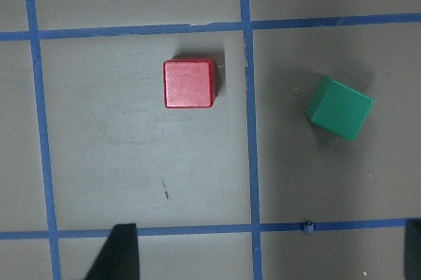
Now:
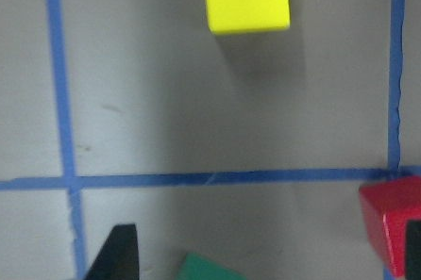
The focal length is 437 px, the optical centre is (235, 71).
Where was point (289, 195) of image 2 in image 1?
[391, 36]
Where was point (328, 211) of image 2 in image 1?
[420, 49]
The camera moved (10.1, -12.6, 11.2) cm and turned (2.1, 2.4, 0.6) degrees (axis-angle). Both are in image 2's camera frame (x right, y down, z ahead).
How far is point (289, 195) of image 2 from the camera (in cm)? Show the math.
Match in image 1: (391, 36)
Lens distortion: small
Corrected for the turn = (391, 36) rotated by (-2.1, -2.4, -0.6) degrees = (370, 51)
Shift in y = 51 - 195 = -144 px
Pixels from centre = 51 - 71 = -20 px
Depth = (focal length * move down - pixels from centre * move ahead) / shift = (437 * (-12.6) - (-20) * 11.2) / (-144) = (-5506.2 - (-224)) / (-144) = -5282.2 / (-144) = 36.7 cm
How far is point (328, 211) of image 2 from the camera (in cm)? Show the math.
Match in image 1: (420, 49)
Lens distortion: small
Corrected for the turn = (420, 49) rotated by (-2.1, -2.4, -0.6) degrees = (398, 63)
Shift in y = 63 - 211 = -148 px
Pixels from centre = 63 - 71 = -8 px
Depth = (focal length * move down - pixels from centre * move ahead) / shift = (437 * (-12.6) - (-8) * 11.2) / (-148) = (-5506.2 - (-89.6)) / (-148) = -5416.6 / (-148) = 36.6 cm
